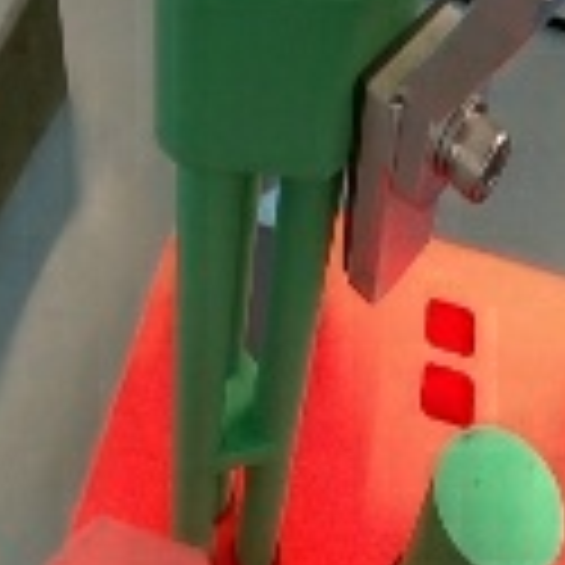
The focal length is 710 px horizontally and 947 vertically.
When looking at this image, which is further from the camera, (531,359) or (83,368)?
(83,368)

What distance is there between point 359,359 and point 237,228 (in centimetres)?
12.4

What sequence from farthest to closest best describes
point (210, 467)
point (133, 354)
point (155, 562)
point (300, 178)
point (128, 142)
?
1. point (128, 142)
2. point (133, 354)
3. point (210, 467)
4. point (300, 178)
5. point (155, 562)

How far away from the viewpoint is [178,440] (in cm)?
16.9

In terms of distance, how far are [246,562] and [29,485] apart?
0.368ft

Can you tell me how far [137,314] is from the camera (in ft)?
1.05

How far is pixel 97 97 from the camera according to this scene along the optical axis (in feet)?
1.31

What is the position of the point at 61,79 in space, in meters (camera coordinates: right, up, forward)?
(-0.122, 0.084, 0.386)

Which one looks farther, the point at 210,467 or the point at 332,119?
the point at 210,467

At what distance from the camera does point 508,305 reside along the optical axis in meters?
0.28

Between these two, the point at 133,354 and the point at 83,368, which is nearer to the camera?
the point at 133,354

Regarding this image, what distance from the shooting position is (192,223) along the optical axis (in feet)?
0.45

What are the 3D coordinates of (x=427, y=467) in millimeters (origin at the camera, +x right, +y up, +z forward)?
(48, -46, 235)

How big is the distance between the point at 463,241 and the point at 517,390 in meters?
0.12

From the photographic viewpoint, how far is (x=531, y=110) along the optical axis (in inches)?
17.02

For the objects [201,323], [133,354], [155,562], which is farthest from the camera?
[133,354]

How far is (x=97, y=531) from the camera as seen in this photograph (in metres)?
0.10

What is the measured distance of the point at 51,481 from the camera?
10.71 inches

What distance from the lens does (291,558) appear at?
21.2 cm

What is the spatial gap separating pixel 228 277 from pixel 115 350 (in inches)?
6.95

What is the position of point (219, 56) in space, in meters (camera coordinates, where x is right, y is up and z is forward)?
(-0.010, 0.027, 0.114)

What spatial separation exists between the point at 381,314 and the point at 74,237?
0.520 ft

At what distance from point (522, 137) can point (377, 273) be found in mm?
318
